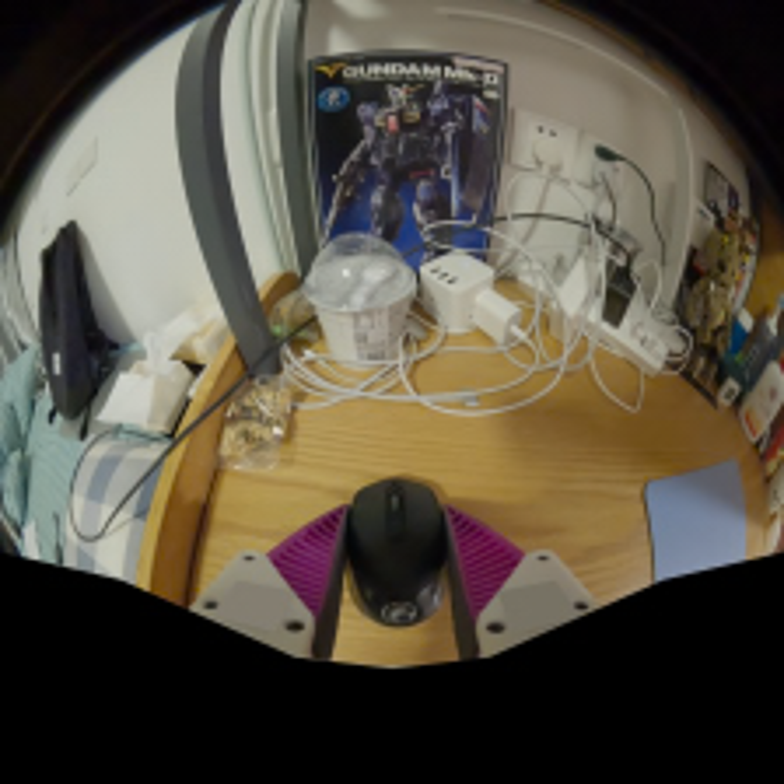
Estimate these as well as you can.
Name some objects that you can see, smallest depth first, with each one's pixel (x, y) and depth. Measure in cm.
1. clear plastic bag: [253, 432], 22.8 cm
2. white plastic cup: [362, 292], 22.9 cm
3. white power adapter: [575, 292], 24.7 cm
4. white power strip: [638, 337], 26.8 cm
5. white power cube: [449, 285], 27.7 cm
6. white power adapter: [491, 313], 28.0 cm
7. white tissue pack: [155, 390], 32.8 cm

